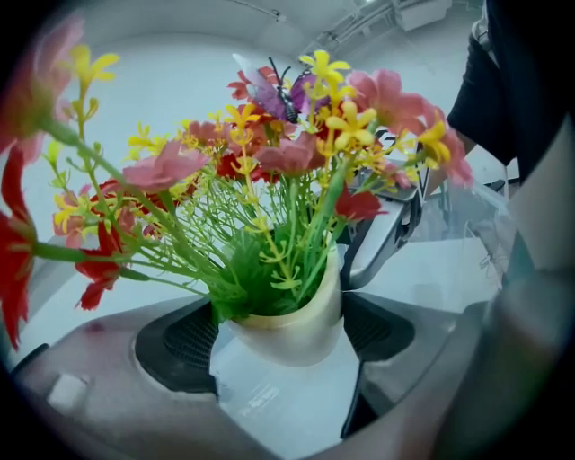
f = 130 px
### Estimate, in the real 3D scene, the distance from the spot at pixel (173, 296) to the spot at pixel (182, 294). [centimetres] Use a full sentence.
distance from the spot at pixel (173, 296) to the spot at pixel (182, 294) is roughly 5.0 centimeters

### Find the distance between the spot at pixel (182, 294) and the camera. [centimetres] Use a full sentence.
The spot at pixel (182, 294) has a depth from the camera of 55.5 centimeters.

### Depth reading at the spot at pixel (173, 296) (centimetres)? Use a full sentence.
As far as I can tell, the spot at pixel (173, 296) is 52.9 centimeters from the camera.

